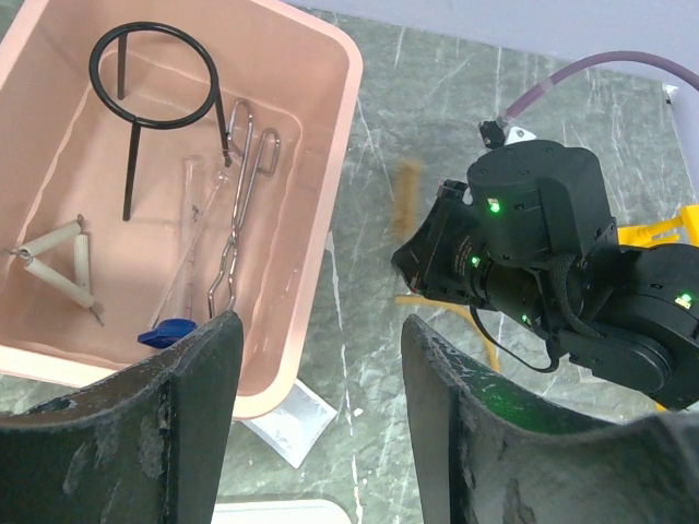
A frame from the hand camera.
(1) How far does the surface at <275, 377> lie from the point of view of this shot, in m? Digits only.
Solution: 0.275
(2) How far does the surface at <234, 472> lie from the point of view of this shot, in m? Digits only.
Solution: 0.384
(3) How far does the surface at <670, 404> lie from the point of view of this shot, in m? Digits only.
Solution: 0.263
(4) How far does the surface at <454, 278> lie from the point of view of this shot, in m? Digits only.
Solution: 0.380
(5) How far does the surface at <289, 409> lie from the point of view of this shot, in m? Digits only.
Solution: 0.409
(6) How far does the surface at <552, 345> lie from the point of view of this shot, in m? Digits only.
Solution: 0.293
